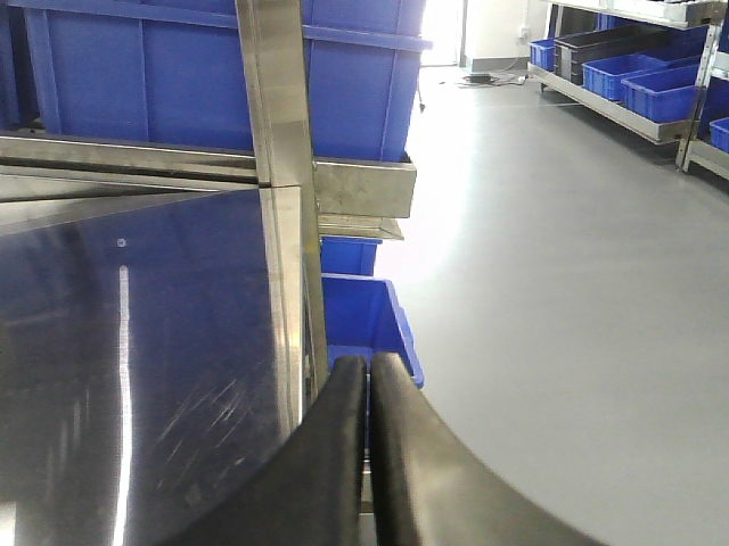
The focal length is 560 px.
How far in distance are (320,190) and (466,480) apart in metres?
0.668

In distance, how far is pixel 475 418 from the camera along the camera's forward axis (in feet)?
4.627

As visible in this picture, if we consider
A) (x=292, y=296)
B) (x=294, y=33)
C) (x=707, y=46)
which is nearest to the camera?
(x=292, y=296)

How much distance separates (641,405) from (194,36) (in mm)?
1348

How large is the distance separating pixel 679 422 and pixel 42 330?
1.441m

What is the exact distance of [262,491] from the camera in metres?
0.070

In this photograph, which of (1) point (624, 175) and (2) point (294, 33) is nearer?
(2) point (294, 33)

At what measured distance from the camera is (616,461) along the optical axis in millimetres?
1281

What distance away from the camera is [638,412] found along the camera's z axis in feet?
4.637

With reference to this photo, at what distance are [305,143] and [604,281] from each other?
1.633 meters

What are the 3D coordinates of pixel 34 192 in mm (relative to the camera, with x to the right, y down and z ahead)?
(-368, -70, 636)

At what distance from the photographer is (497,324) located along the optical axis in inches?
69.13

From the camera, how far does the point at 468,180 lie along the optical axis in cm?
289.9

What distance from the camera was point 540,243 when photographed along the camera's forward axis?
2.244m

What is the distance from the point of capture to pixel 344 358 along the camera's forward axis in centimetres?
11.2

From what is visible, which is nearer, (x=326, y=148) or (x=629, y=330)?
(x=326, y=148)

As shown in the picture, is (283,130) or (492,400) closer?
(283,130)

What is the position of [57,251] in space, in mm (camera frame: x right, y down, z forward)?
(-274, -3, 508)

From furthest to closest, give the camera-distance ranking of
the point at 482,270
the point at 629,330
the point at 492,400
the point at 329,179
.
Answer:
the point at 482,270 > the point at 629,330 > the point at 492,400 > the point at 329,179

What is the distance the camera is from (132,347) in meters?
0.384

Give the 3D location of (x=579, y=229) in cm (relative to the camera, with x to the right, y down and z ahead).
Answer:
(90.0, -10.8, 236.4)

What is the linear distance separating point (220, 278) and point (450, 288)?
1.552 meters

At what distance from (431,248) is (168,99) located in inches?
63.84
